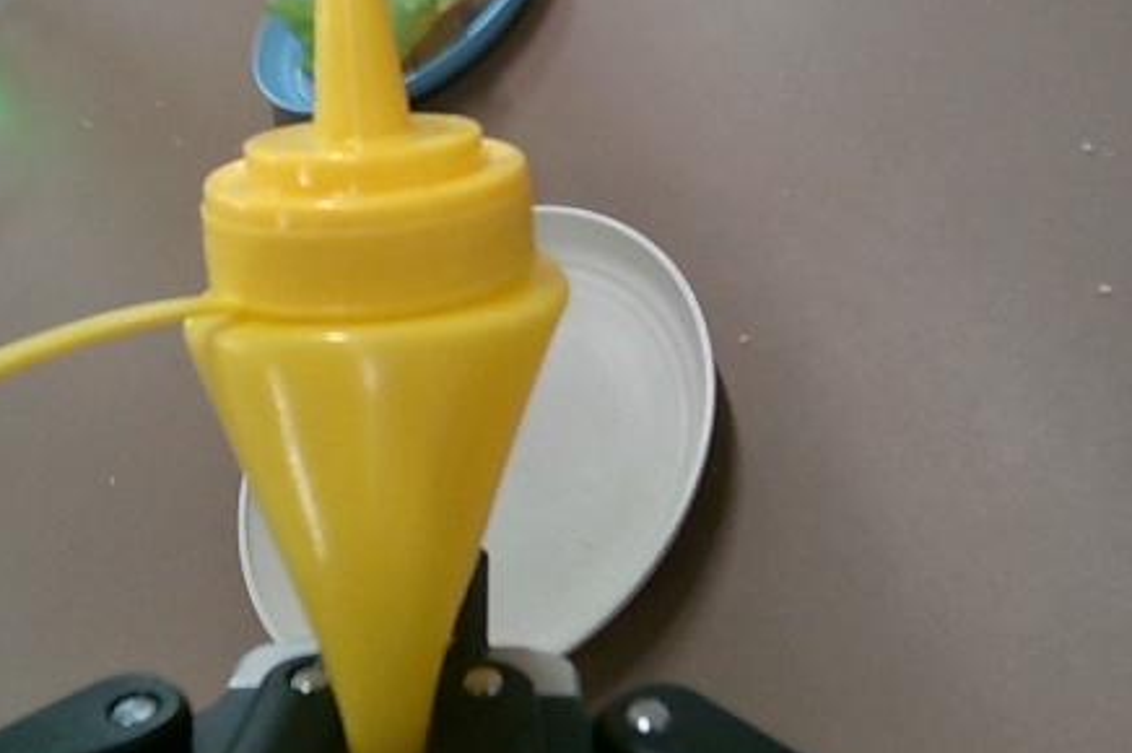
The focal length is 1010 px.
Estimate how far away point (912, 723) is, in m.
0.27
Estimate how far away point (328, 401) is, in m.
0.09
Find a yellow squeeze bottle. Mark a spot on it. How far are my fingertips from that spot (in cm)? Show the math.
Where the fingertips would meet: at (428, 609), depth ≈ 16.4 cm
Yellow squeeze bottle: at (380, 276), depth ≈ 9.0 cm
Forward = object depth - fingertip depth = 9.0 - 16.4 = -7.4 cm
Right of the fingertips ≈ 0.1 cm
Down from the fingertips ≈ -5.7 cm
Total distance = √(forward² + right² + down²) = √((-7.4)² + 0.1² + (-5.7)²) = 9.3 cm
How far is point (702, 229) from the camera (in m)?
0.40
